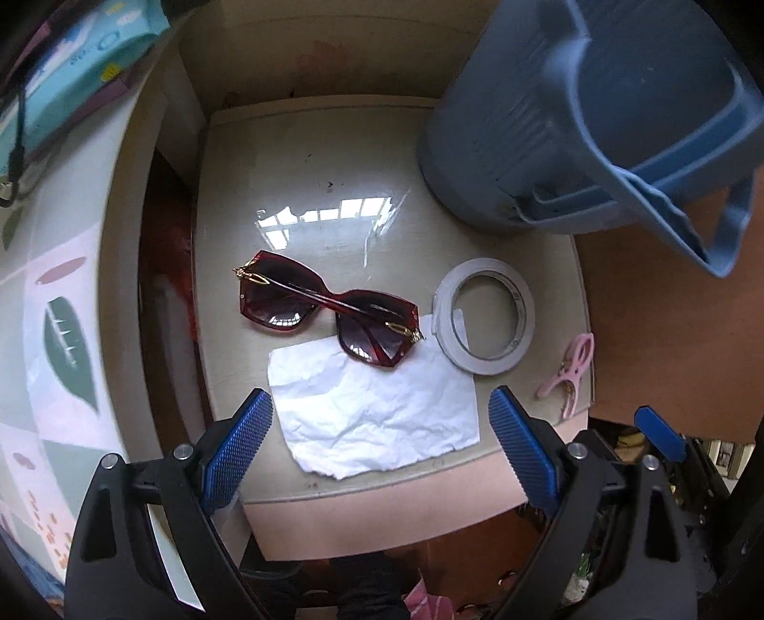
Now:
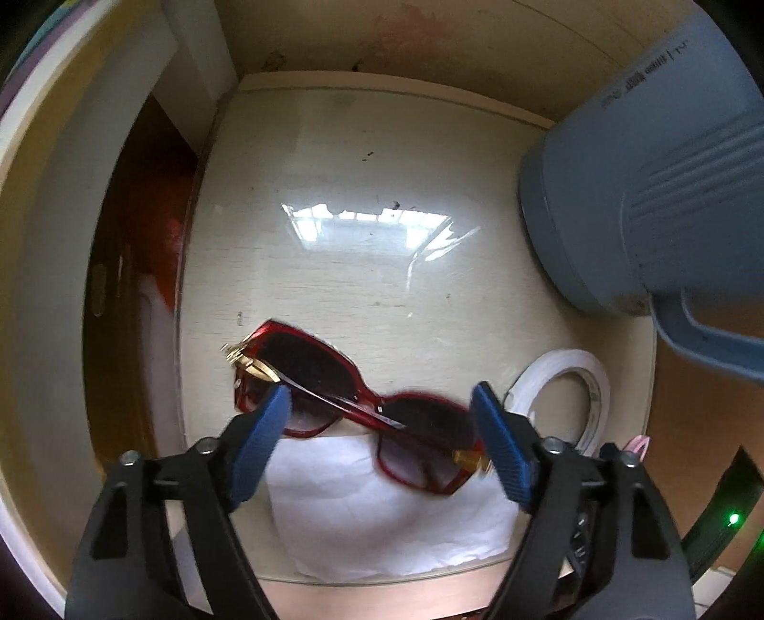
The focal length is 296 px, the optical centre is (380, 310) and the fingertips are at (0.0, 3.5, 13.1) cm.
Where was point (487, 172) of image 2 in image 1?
[396, 153]
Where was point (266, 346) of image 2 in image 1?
[260, 267]
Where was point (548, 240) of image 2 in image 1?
[442, 186]
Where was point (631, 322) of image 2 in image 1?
[541, 237]
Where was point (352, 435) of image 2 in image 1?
[326, 337]
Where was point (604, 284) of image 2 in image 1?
[483, 202]
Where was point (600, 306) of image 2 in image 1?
[491, 221]
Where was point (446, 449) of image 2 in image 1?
[385, 323]
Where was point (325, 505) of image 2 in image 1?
[316, 400]
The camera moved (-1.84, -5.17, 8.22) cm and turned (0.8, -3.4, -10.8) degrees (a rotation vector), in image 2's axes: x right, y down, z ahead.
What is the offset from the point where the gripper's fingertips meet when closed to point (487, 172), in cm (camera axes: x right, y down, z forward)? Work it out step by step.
Same point in image 1: (396, 153)
Lens distortion: too large to triangulate
Depth by eye ~ 18.2 cm
Right of the camera ~ 7.5 cm
Down from the camera ~ -9.8 cm
From the fingertips = (right, down, depth) - fingertips = (7.5, -9.8, 18.2) - (0.0, 3.5, 13.1) = (7.5, -13.3, 5.1) cm
Between the fingers? no
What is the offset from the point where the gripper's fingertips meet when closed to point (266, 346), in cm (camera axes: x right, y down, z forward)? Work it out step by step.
Same point in image 1: (260, 267)
Lens distortion: too large to triangulate
Depth by eye ~ 13.6 cm
Right of the camera ~ -5.6 cm
Down from the camera ~ 1.7 cm
From the fingertips = (right, down, depth) - fingertips = (-5.6, 1.7, 13.6) - (0.0, 3.5, 13.1) = (-5.6, -1.8, 0.5) cm
Between the fingers? no
